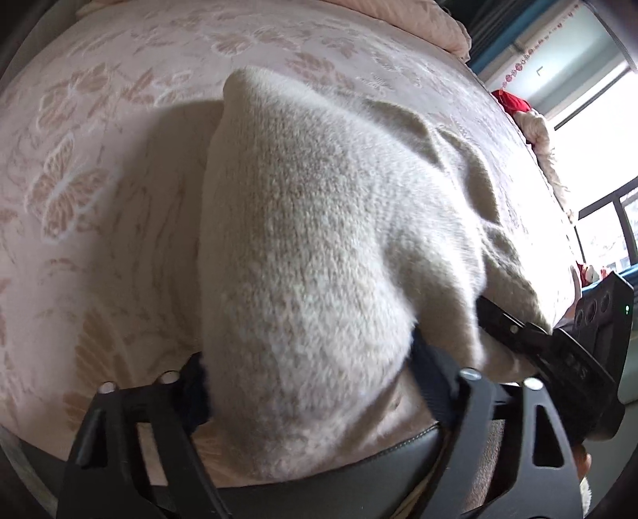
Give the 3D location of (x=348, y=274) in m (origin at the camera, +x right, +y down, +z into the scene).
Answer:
(0.012, 0.006, 0.092)

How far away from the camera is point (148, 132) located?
0.14 metres

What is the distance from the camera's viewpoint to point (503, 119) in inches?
24.87

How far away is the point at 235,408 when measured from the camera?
0.236 ft

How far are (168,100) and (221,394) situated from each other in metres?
0.23

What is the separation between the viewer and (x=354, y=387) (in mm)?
80

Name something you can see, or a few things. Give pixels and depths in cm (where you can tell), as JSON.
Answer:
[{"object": "cream knit garment", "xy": [319, 248], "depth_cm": 9.2}, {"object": "patterned bedspread", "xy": [100, 160]}]

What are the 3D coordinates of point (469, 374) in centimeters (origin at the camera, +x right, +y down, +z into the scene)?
(5.5, 4.1, 6.9)

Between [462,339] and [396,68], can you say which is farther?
[396,68]

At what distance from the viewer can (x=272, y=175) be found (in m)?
0.10

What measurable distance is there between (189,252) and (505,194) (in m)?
0.47

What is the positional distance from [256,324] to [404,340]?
0.06 m

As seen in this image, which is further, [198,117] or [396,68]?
[396,68]

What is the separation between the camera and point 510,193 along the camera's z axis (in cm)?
35.2

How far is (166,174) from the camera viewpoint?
137mm

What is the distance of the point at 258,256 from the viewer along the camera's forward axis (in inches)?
3.43

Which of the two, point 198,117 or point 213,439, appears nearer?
point 213,439

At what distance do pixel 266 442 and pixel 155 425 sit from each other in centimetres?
4.1
